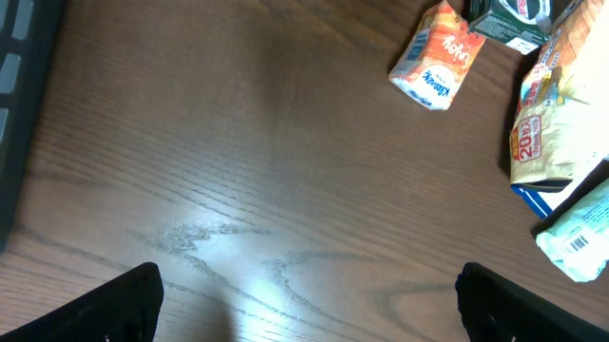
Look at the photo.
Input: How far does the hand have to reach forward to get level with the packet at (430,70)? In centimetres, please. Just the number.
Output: 18.4
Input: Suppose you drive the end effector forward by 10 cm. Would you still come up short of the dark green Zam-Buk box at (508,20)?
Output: yep
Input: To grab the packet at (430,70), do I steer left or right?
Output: right
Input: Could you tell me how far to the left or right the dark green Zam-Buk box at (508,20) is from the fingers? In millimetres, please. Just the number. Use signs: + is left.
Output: -156
